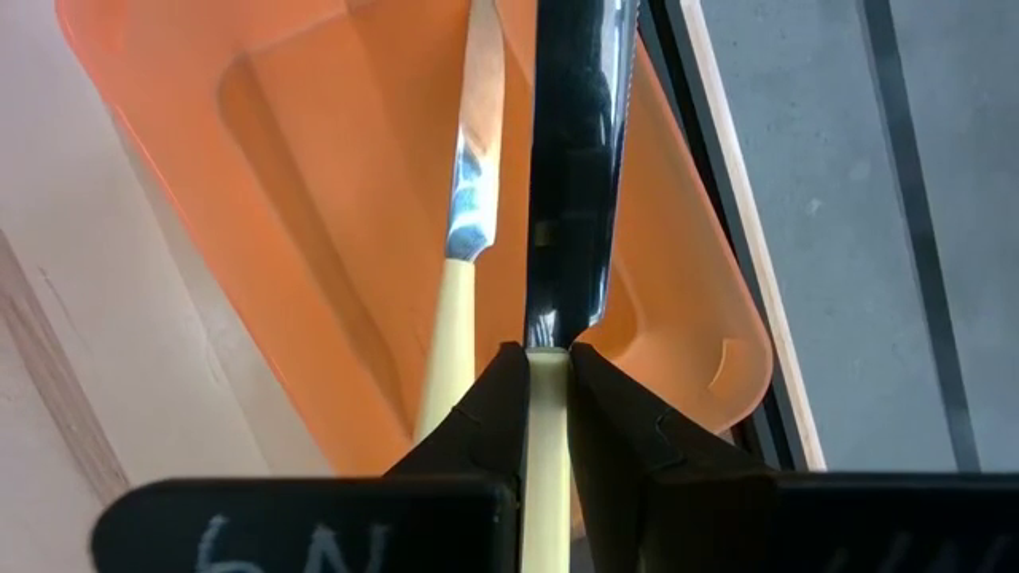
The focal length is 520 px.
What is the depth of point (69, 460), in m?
0.179
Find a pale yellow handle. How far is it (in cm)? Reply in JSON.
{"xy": [451, 355], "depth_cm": 14.7}
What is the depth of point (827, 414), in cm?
119.2
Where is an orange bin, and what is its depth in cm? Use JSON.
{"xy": [284, 101], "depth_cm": 18.6}
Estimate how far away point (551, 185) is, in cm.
10.3
